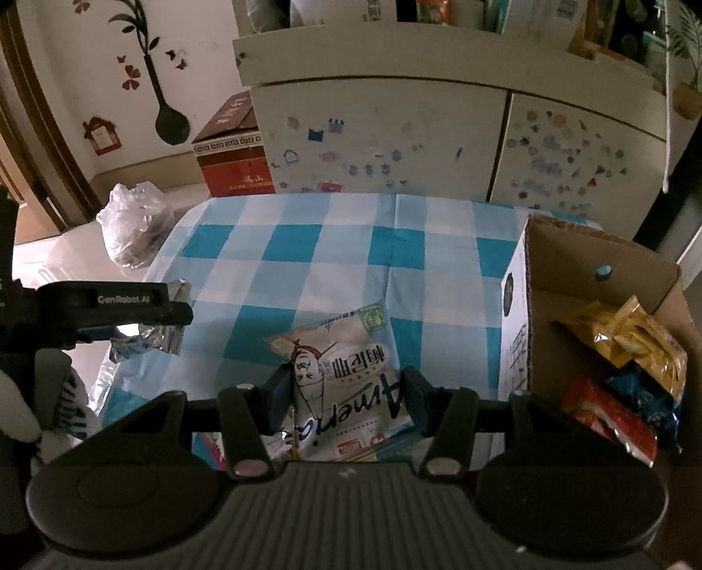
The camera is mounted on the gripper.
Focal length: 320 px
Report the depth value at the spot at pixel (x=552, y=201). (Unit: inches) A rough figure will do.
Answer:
~13in
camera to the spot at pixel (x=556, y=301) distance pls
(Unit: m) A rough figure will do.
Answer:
~0.26m
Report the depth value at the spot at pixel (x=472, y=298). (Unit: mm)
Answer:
~279mm
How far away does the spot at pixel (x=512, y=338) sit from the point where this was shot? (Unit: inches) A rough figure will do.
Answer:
~9in
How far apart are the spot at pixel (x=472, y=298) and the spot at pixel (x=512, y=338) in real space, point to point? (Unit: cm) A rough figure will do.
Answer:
~7cm
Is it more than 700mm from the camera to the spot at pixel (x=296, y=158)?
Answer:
no
